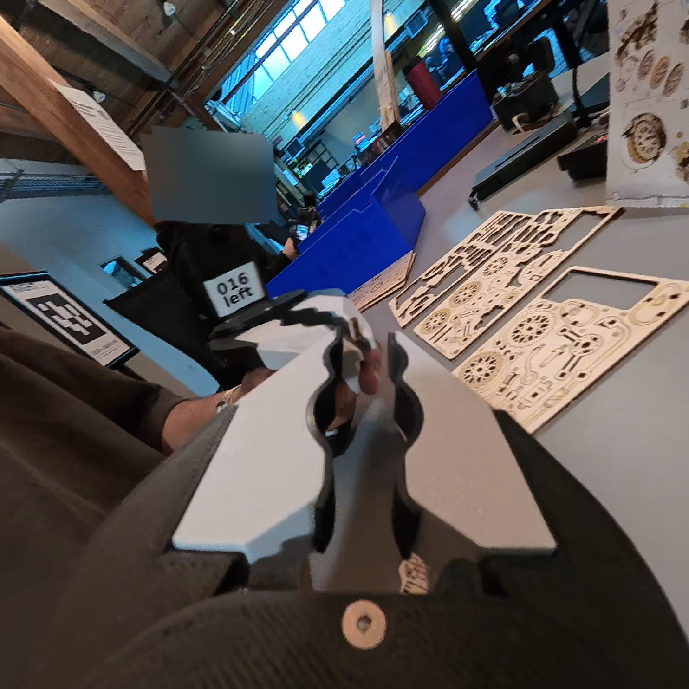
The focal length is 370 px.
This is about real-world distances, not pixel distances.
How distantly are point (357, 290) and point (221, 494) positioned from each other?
54.5cm

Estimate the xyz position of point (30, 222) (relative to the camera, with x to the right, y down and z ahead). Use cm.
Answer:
(-321.1, -123.4, 418.9)

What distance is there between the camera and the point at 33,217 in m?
4.273

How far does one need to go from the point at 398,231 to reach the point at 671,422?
17.51 inches

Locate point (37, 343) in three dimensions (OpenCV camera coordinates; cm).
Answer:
(-30.6, 0.2, 39.9)

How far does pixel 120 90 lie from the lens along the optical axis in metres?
5.256

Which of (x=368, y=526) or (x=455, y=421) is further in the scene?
(x=368, y=526)

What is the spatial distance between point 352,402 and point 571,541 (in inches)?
8.62

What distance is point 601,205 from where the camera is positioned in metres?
0.281

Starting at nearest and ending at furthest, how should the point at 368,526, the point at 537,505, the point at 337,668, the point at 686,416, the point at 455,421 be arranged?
the point at 337,668 < the point at 537,505 < the point at 455,421 < the point at 686,416 < the point at 368,526

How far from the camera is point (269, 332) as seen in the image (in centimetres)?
21.2

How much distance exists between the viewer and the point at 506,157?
49.6 centimetres

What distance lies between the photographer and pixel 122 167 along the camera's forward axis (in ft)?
6.075

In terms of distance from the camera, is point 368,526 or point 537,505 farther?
point 368,526

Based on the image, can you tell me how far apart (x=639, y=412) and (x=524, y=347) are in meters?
0.085

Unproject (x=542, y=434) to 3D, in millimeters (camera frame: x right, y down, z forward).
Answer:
(99, 45, 176)

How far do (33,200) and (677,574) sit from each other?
228.26 inches

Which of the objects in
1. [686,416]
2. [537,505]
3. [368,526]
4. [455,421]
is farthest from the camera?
[368,526]

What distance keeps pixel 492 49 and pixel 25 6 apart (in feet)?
10.930

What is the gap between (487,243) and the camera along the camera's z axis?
1.274ft

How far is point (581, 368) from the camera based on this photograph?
0.608ft

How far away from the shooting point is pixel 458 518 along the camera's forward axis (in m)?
0.065
